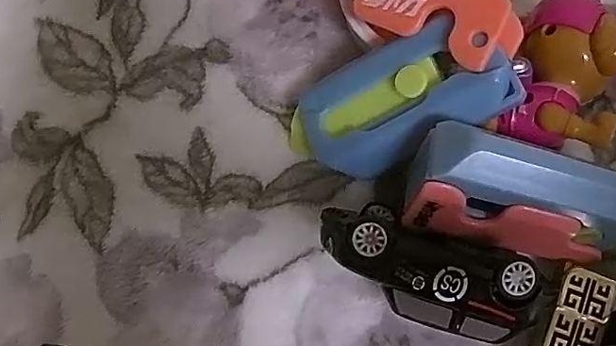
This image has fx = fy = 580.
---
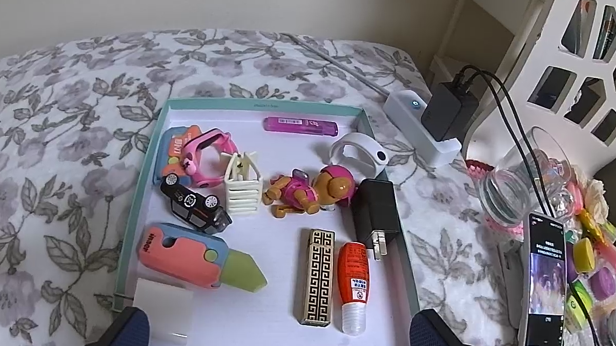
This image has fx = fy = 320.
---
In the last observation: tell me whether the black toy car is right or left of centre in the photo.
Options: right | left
left
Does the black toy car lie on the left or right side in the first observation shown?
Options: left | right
right
